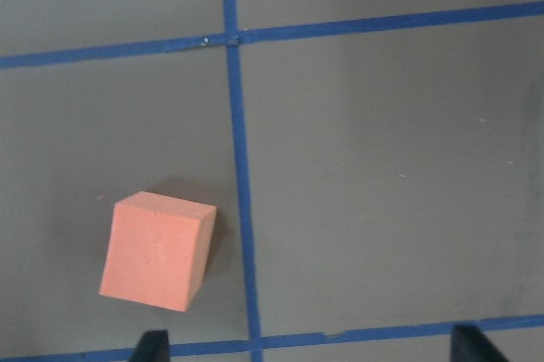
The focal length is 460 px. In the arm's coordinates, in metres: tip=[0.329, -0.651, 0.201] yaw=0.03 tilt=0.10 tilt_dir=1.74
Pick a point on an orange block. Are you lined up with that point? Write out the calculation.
Orange block: at (161, 233)
Where the gripper would land: (294, 245)
Offset right in the image ≈ -0.086 m
Offset up in the image ≈ 0.020 m
Image right, in the arm's axes = (cos(yaw), sin(yaw)) = (cos(0.03), sin(0.03)) = (1.000, 0.030)
Image up, in the arm's axes = (-sin(yaw), cos(yaw)) = (-0.030, 1.000)
Move = offset right × image right + offset up × image up = -0.086 × (1.000, 0.030) + 0.020 × (-0.030, 1.000) = (-0.087, 0.017) m
Goal = tip + move = (0.329, -0.651) + (-0.087, 0.017) = (0.242, -0.634) m
Length of the move = √((-0.087)² + 0.017²) = 0.089 m
Lined up (within 0.02 m)? 0.089 ≥ 0.02, so no
